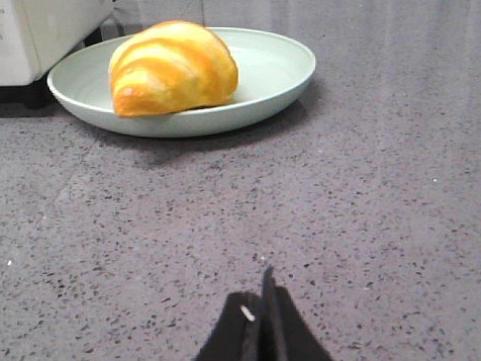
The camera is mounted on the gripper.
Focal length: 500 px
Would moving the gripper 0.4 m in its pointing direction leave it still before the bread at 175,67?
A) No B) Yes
A)
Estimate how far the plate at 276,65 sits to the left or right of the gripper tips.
Right 0.017 m.
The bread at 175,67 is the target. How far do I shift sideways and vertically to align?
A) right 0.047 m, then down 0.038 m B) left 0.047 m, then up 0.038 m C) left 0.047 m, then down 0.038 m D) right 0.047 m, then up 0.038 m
B)
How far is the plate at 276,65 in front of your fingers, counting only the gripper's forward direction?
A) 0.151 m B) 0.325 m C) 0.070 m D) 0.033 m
B)
